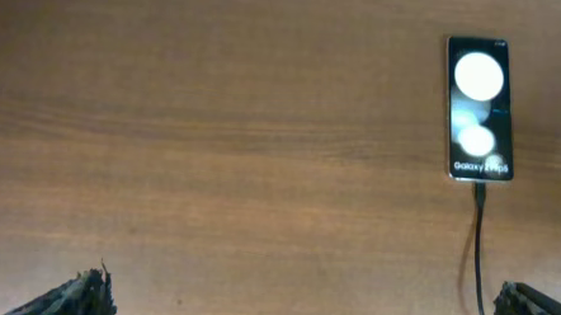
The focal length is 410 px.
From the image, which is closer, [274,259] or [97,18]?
[274,259]

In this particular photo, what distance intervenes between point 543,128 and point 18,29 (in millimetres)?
590

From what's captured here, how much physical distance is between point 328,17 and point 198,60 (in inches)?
6.05

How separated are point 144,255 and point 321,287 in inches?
7.06

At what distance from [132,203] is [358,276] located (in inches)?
9.46

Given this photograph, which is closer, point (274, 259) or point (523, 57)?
point (274, 259)

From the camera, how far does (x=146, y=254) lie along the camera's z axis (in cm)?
42.0

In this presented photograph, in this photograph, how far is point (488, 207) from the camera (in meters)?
0.422

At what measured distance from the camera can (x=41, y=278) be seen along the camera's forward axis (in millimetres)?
417

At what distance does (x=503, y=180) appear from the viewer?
422 mm

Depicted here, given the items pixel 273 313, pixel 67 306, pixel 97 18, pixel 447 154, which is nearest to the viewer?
pixel 67 306

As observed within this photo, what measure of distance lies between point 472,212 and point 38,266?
44.2 centimetres

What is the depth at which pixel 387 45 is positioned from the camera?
18.10 inches

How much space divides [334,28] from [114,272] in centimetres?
34.6

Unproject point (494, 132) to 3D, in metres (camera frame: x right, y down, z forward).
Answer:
(0.233, -0.027, 0.432)

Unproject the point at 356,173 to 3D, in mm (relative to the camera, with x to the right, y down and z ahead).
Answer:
(80, 17, 432)

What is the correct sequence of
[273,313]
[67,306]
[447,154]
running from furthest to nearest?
[447,154], [273,313], [67,306]

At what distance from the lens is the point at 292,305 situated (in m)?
0.408

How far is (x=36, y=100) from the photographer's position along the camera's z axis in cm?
45.3

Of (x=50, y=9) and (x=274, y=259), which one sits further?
(x=50, y=9)

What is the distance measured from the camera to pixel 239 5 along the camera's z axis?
471 mm

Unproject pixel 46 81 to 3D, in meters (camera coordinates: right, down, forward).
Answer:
(-0.249, -0.081, 0.457)

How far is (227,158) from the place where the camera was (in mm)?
437
